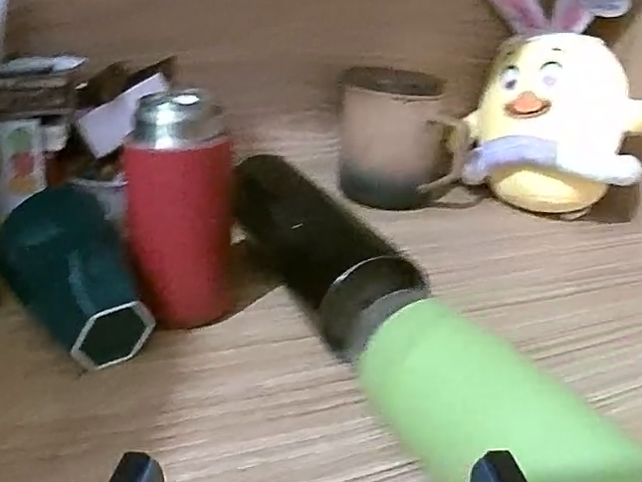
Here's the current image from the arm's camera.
> Suppose I rotate this shot 90° counterclockwise to make it portrait. Will the black cylinder @ (349, 279) sit higher or lower in the frame than the red flask?
higher
> If the black cylinder @ (349, 279) were knocked directly away from the green cup, would it slide toward the left or right edge of the picture?
right
> Looking from the camera, where would a wedge on the green cup stop it from drifting sideways into the red flask, left or right?
right
